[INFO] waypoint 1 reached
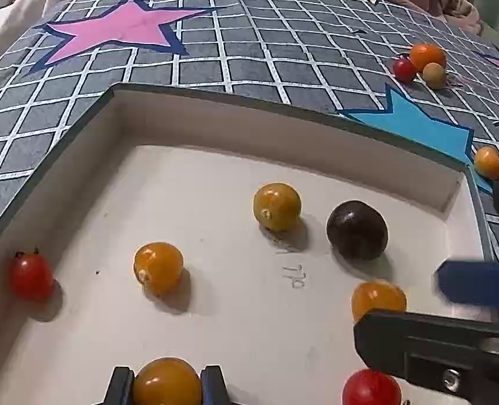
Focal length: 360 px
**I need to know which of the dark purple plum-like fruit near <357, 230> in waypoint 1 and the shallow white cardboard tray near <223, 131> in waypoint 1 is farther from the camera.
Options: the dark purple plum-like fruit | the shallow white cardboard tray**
the shallow white cardboard tray

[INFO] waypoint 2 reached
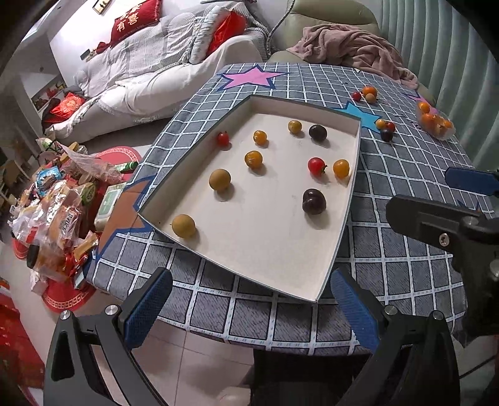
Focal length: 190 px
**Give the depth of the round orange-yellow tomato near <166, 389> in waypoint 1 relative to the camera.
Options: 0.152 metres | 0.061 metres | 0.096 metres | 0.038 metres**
0.096 metres

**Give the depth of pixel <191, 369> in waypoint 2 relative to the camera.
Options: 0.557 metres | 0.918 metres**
0.557 metres

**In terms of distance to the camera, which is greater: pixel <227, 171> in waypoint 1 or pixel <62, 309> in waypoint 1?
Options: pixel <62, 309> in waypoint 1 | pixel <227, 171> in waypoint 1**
pixel <227, 171> in waypoint 1

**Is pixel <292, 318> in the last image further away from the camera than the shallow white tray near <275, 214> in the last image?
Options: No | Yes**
No

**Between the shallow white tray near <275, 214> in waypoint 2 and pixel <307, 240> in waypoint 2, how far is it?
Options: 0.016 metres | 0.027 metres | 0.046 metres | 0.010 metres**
0.046 metres

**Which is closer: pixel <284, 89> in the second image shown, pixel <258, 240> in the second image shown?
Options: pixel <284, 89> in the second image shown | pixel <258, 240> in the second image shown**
pixel <258, 240> in the second image shown

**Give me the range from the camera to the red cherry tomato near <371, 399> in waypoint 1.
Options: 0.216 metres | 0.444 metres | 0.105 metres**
0.105 metres

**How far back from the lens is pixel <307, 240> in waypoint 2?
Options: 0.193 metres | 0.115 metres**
0.193 metres

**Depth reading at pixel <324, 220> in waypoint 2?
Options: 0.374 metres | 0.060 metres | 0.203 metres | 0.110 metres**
0.203 metres

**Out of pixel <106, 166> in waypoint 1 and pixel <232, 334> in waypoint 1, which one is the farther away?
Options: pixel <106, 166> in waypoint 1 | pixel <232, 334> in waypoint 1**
pixel <106, 166> in waypoint 1

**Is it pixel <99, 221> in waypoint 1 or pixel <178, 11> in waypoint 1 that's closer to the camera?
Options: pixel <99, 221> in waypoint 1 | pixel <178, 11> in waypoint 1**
pixel <99, 221> in waypoint 1

